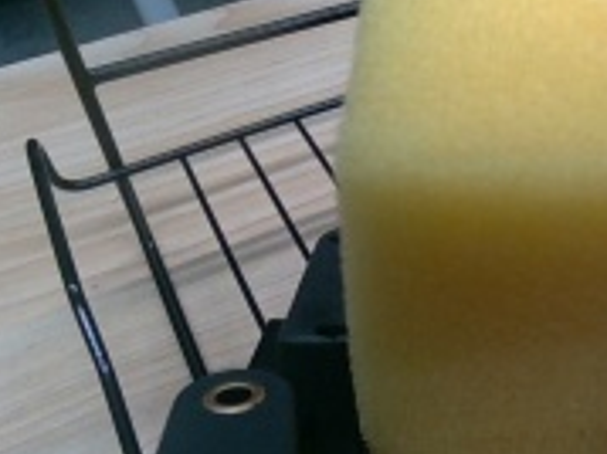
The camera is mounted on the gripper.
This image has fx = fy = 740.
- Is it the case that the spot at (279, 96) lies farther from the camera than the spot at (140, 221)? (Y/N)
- Y
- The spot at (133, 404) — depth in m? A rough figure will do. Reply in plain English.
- About 0.21 metres.
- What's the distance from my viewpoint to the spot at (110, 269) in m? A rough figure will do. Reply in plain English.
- I'd say 0.24 metres.
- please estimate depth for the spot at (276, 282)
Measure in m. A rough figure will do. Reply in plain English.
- Looks like 0.23 metres.
